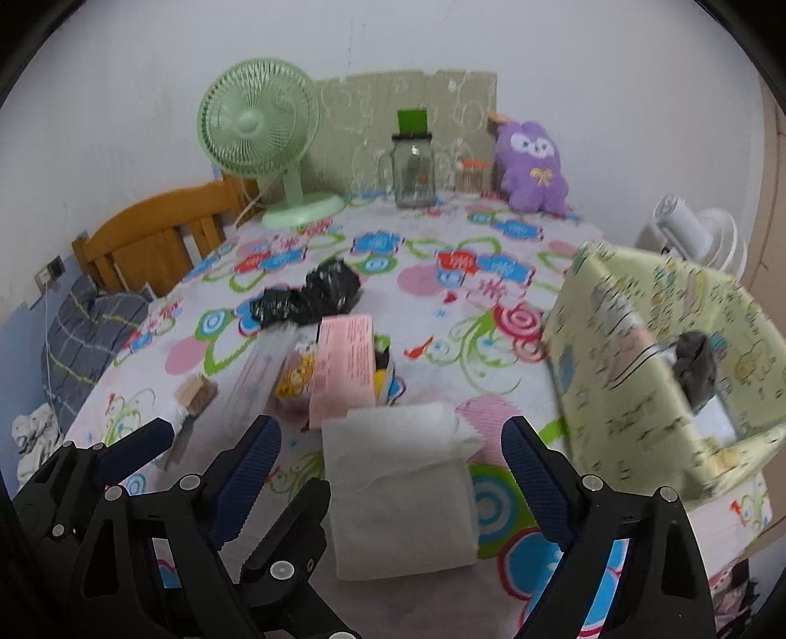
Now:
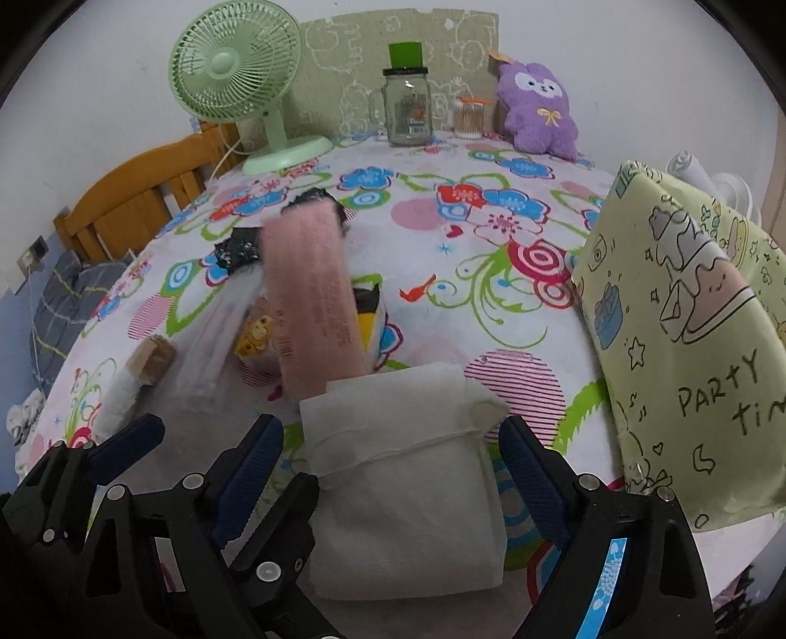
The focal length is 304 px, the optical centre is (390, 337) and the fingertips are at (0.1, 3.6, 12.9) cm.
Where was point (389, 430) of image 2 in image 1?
[395, 452]
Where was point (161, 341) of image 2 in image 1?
[206, 380]
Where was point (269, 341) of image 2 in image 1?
[304, 386]
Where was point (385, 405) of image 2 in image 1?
[393, 434]
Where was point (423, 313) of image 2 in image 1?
[422, 368]
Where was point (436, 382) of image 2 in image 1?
[434, 415]
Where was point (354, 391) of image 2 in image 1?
[368, 418]
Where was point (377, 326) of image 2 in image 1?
[387, 379]
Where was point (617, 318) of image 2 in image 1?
[571, 370]
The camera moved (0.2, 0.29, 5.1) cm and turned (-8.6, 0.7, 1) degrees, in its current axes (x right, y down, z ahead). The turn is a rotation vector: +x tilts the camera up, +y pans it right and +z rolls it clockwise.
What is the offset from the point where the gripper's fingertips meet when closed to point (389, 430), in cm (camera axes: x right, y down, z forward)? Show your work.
In image 1: (395, 452)
Lens distortion: too large to triangulate
Depth: about 10.3 cm
Right of the camera: about 0.0 cm
Down from the camera: about 3.3 cm
Offset = (right, down, depth) - fingertips = (0.0, 3.3, 10.3) - (0.1, 3.6, 12.9) = (-0.1, -0.3, -2.6) cm
Would closing now pinch that exact spot? maybe
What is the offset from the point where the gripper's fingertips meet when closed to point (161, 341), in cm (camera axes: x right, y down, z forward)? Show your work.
In image 1: (206, 380)
Lens distortion: too large to triangulate
Depth: about 16.0 cm
Right of the camera: about -15.3 cm
Down from the camera: about 0.3 cm
Offset = (right, down, depth) - fingertips = (-15.3, 0.3, 16.0) - (0.1, 3.6, 12.9) = (-15.4, -3.3, 3.1) cm
Would closing now pinch that exact spot? no
